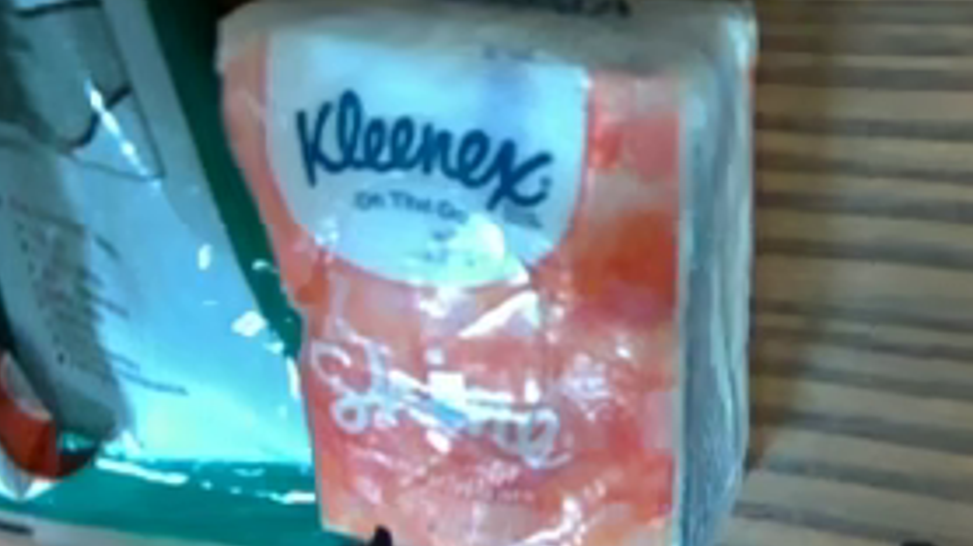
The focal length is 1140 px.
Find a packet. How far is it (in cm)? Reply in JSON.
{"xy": [491, 127], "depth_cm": 11.0}
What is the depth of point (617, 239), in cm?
11.0
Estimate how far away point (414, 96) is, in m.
0.112
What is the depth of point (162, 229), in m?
0.148
